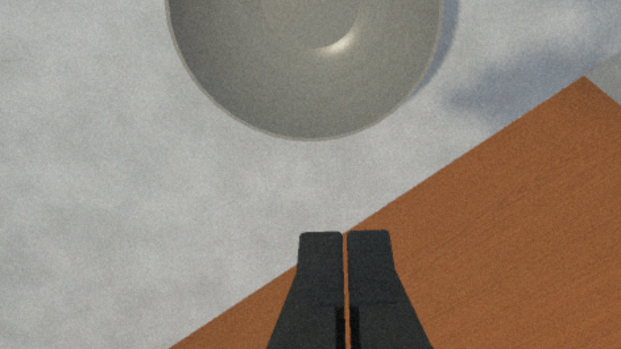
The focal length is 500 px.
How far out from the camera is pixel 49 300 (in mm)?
584

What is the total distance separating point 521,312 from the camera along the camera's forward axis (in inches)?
26.45

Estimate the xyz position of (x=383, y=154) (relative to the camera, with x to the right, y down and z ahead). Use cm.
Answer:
(6.8, -1.9, 46.0)

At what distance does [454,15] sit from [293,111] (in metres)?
0.152

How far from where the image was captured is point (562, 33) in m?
0.390

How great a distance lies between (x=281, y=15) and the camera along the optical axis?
15.64 inches

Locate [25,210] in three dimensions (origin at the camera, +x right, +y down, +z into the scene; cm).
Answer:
(-28.3, 3.5, 52.1)

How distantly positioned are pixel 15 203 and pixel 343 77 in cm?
35.4

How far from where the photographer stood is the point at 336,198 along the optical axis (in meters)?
0.488

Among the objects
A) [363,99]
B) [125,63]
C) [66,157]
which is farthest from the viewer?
[66,157]

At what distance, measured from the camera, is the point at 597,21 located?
38.3cm

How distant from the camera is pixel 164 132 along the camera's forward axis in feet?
1.523

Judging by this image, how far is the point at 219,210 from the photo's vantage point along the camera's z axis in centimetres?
50.5

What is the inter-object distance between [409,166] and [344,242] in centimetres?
70.4

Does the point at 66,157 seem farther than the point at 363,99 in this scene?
Yes

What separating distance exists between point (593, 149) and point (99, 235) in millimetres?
737
